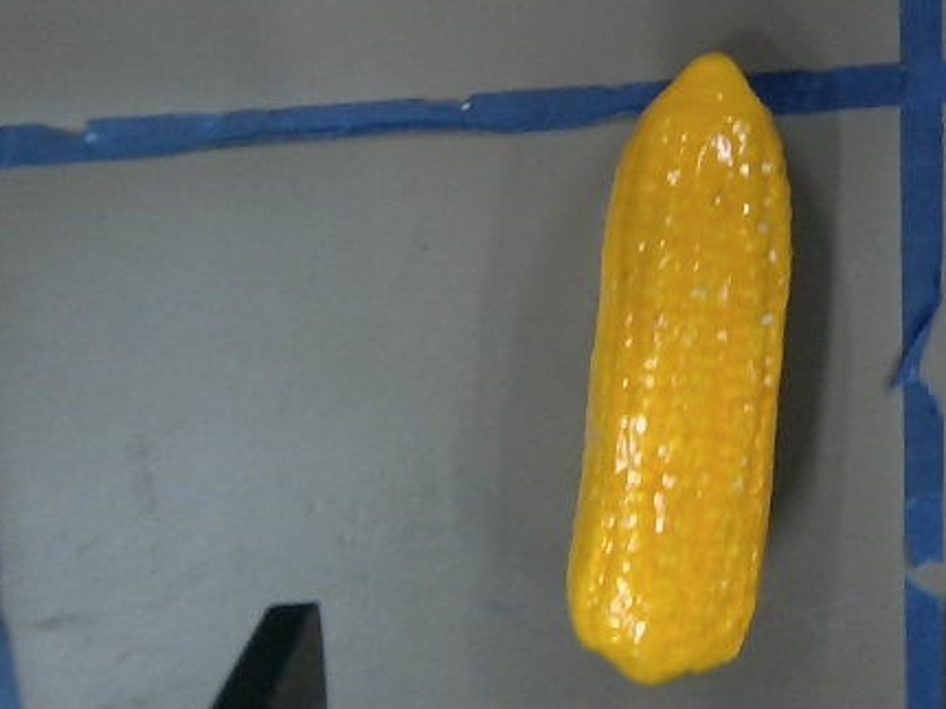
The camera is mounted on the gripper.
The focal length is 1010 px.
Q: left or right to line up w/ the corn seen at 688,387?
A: right
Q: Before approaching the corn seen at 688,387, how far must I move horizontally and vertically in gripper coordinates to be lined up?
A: right 15 millimetres, up 28 millimetres
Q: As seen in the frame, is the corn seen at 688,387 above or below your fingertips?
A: above
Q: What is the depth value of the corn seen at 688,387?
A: 204 millimetres
